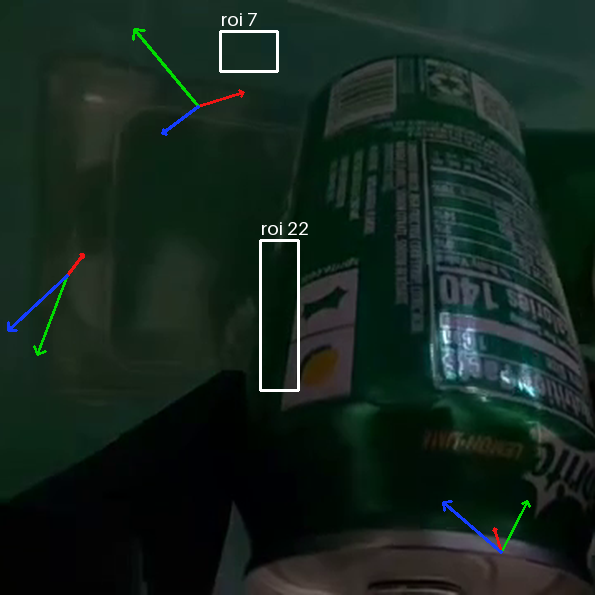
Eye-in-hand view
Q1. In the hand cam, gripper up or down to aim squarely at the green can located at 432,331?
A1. up

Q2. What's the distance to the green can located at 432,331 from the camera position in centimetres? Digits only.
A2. 8.0

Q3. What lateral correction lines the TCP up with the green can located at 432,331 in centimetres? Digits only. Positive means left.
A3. -0.3

